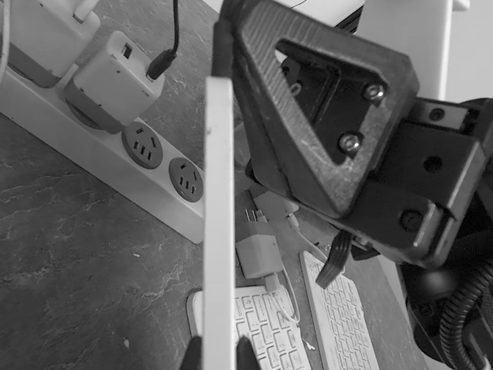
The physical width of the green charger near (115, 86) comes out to 4.9 cm.
